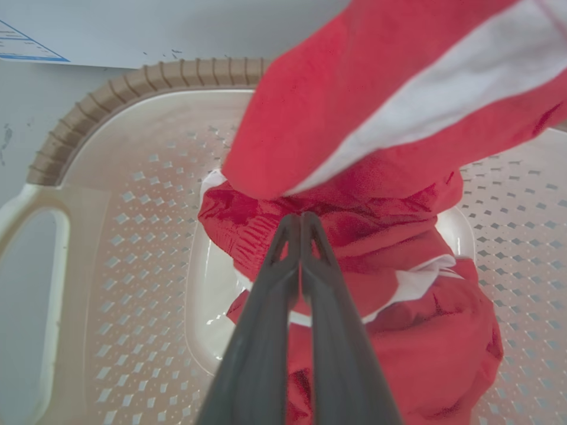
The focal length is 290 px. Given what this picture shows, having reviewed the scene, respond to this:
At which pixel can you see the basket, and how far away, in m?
(125, 236), 0.191 m

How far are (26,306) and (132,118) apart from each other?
0.849 feet

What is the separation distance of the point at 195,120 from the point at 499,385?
27.4 centimetres

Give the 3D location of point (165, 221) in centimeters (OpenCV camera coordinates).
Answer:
(-8.8, 0.7, 22.7)

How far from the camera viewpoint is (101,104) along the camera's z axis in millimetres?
136

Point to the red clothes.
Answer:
[432,330]

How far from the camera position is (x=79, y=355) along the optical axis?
0.538 ft

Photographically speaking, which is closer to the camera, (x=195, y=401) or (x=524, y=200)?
(x=524, y=200)

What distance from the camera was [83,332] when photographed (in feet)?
0.549

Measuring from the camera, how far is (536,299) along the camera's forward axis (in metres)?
0.181

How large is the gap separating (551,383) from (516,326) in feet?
0.131

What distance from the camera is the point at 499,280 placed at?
8.42 inches

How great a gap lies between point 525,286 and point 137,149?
0.878ft

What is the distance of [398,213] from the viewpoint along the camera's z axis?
0.176 m

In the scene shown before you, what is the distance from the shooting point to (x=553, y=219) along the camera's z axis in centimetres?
16.1

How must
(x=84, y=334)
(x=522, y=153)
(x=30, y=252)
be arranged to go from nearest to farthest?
(x=522, y=153) → (x=84, y=334) → (x=30, y=252)

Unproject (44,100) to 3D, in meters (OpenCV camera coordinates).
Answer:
(-0.232, -0.109, 0.289)

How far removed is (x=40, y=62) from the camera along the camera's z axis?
26.9 centimetres

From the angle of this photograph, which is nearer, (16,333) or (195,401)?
(195,401)
